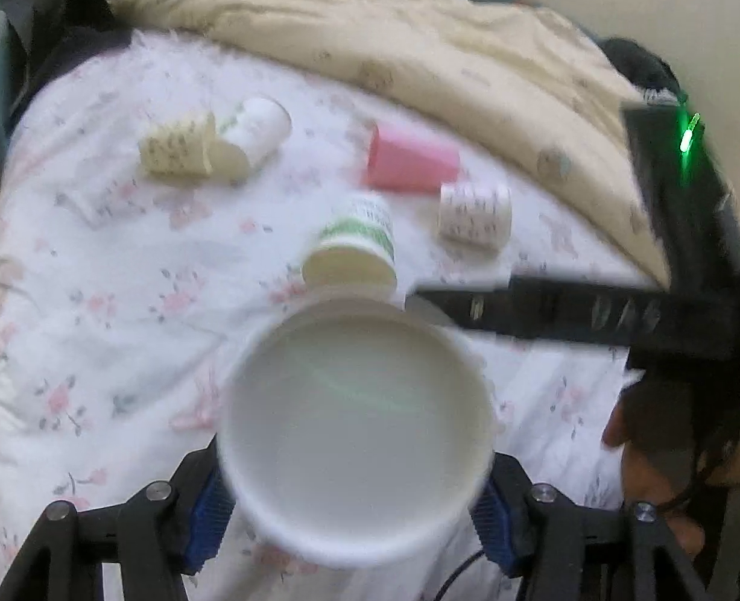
est. distance point (199,237) to the beige duvet at (408,22)	70cm
est. distance point (138,251) to point (180,498)	28cm
est. distance point (246,533) to point (221,125)	36cm
est. distance point (262,67) to point (233,41)	12cm
estimated depth of the beige duvet at (408,22)	65cm
distance from camera to point (233,41)	53cm
farther of point (221,125) and point (138,251)	point (221,125)
